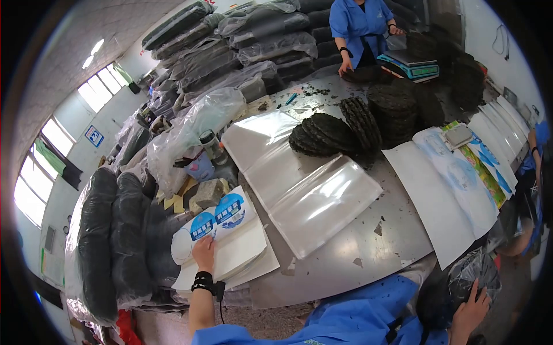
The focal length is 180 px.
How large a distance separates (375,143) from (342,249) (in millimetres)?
381

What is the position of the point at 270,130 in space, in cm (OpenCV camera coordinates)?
(-6.1, -23.8, 77.5)

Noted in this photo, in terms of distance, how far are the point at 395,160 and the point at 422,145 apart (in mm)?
149

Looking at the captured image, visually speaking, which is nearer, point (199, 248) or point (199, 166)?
point (199, 248)

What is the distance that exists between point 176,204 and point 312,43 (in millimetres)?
1716

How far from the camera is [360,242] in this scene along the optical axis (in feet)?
1.58

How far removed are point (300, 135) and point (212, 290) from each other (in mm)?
603

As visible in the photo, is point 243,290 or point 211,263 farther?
point 243,290

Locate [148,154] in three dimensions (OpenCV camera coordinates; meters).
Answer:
(-0.704, -0.149, 0.709)

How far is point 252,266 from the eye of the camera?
19.40 inches

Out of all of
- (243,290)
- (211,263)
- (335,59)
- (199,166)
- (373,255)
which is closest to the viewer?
(373,255)

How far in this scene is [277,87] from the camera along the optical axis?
1.26 m

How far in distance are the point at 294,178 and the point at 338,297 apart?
454 millimetres

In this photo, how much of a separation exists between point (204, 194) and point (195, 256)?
24.3 cm

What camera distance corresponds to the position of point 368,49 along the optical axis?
3.097ft

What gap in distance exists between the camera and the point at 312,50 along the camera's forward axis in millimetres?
1303

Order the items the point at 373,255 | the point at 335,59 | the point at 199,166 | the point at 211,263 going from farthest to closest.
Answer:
the point at 335,59 > the point at 199,166 > the point at 211,263 > the point at 373,255

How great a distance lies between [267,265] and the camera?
50.1 cm

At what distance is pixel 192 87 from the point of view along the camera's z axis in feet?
4.95

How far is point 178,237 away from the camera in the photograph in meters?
0.61

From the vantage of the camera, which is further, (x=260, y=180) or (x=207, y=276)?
(x=260, y=180)

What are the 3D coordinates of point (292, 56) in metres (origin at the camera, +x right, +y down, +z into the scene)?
(0.080, -1.254, 1.434)

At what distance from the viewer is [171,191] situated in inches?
27.43
